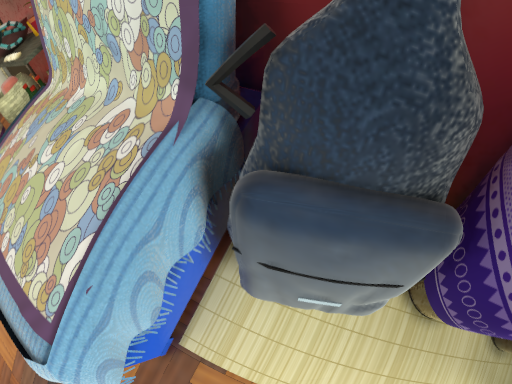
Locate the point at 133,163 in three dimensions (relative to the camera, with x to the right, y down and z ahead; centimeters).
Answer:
(-16.8, -3.9, 30.2)

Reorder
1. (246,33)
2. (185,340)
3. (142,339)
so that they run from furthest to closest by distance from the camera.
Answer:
(185,340) > (246,33) > (142,339)

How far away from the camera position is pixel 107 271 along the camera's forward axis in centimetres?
24.9

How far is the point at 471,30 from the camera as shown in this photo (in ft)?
0.70

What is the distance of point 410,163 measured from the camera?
0.738ft

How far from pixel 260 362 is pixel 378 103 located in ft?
1.99

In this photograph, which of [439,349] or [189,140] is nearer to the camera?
[189,140]

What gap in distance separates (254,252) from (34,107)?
655 mm

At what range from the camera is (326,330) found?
0.53 metres

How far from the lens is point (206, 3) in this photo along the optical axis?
240 millimetres

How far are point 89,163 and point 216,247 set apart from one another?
396 millimetres

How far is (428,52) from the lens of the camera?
5.75 inches

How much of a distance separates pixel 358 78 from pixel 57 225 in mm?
406

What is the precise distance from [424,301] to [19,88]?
2.09 m

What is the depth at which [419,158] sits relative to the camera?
218 millimetres

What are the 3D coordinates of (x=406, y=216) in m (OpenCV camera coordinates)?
(0.171, 0.028, 0.238)

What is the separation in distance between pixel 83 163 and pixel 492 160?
828mm

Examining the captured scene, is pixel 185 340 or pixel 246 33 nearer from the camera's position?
pixel 246 33

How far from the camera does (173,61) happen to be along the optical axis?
293 mm

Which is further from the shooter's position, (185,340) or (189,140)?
(185,340)

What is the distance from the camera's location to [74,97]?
1.284ft

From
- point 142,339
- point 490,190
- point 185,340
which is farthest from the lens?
point 185,340

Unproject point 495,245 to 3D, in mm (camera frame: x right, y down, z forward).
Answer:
(340, 76, 217)
